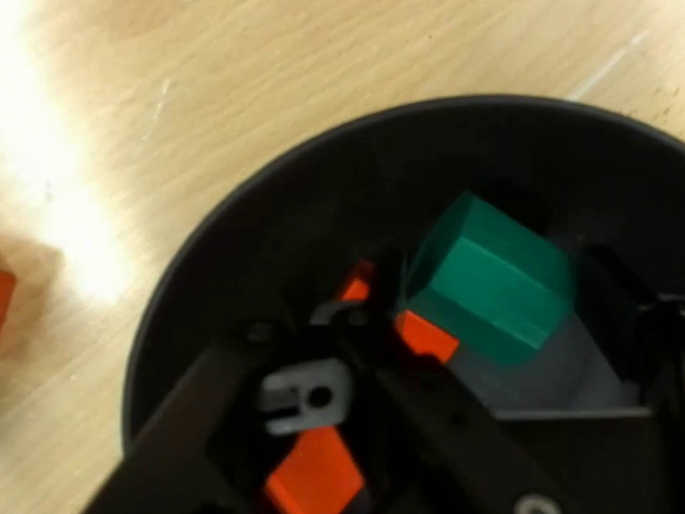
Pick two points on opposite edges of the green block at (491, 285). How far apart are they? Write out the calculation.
Actual size ≈ 3.7 cm
Endpoints: (457, 339), (527, 229)
Size in pixels = sqrt((527 - 457)^2 + (339 - 229)^2) = 130 px
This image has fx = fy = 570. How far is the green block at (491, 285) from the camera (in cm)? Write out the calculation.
Distance from the camera = focal length * actual size / size in pixels = 570 * 3.7 / 130 = 16.2 cm
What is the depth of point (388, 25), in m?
0.172
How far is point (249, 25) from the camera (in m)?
0.172
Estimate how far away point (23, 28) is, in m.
0.172
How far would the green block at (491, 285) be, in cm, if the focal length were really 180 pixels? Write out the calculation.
Distance from the camera = focal length * actual size / size in pixels = 180 * 3.7 / 130 = 5.1 cm
